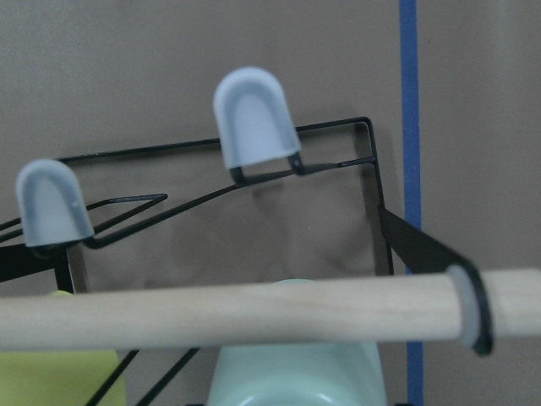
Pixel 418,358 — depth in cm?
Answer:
25.7cm.
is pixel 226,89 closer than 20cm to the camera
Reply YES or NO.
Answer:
YES.
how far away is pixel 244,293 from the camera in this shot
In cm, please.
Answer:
8.9cm.
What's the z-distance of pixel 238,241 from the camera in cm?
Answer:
26.7cm.
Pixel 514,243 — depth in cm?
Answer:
24.3cm.
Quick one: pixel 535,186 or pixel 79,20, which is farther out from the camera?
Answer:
Pixel 79,20.
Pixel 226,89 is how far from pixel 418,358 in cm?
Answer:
22.8cm.
